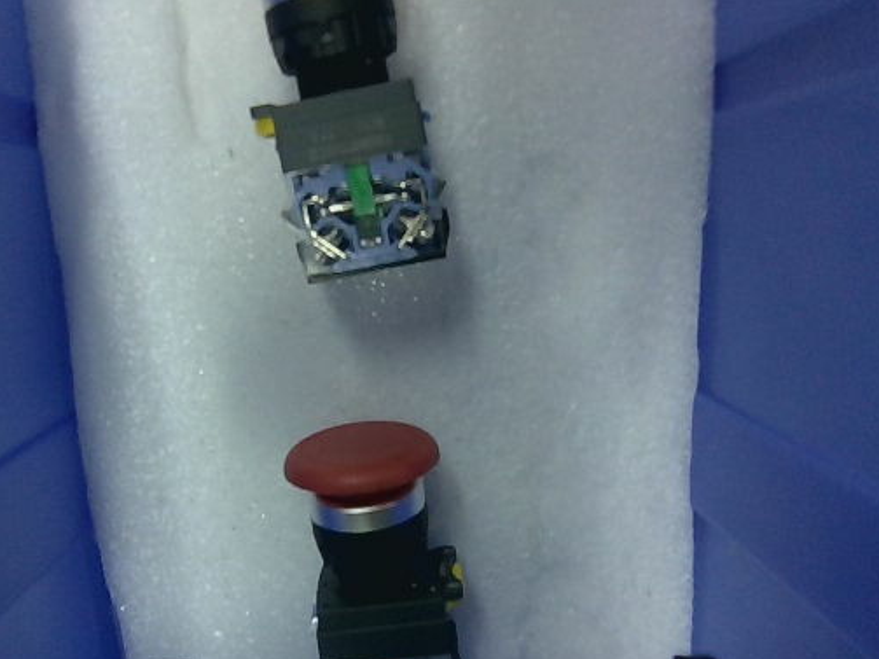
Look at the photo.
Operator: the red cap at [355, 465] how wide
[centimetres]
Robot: Roughly 3.6 centimetres.
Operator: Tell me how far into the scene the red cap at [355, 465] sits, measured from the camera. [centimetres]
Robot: Roughly 19.1 centimetres.
